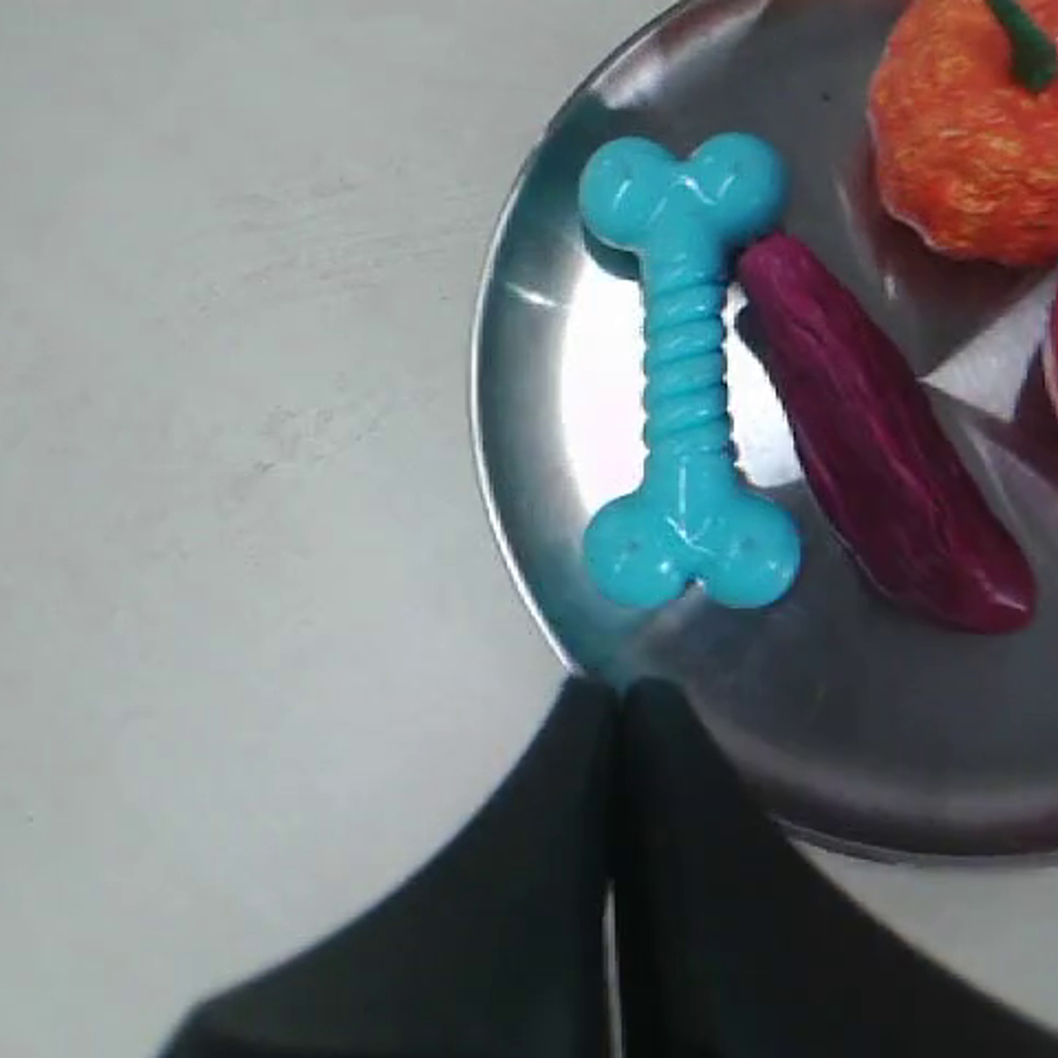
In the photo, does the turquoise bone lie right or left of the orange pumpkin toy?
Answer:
left
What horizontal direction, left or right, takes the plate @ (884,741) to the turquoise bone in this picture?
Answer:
left
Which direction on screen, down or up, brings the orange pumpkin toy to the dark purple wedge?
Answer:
down
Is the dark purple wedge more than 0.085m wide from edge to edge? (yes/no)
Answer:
No
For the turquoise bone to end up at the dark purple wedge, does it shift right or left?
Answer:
right
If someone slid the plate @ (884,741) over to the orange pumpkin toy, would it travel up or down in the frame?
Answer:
up
